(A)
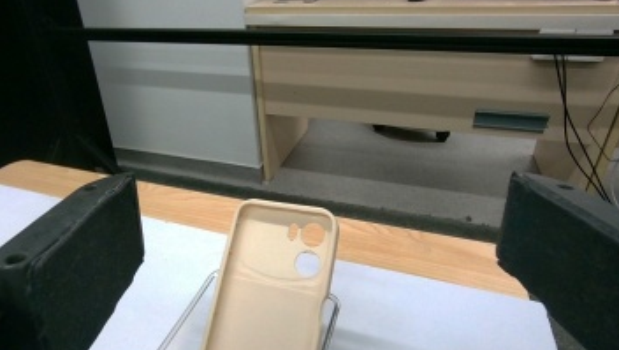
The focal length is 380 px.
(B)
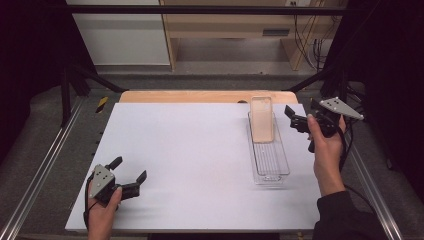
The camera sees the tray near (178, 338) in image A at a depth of 12.6 in.
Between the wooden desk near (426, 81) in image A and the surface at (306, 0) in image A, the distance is 20.4 in.
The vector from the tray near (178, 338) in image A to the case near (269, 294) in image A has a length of 4.3 in.
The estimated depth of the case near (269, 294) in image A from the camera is 10.7 in.
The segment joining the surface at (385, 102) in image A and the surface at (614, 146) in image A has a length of 27.6 in.
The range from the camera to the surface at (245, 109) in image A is 61.3 in.
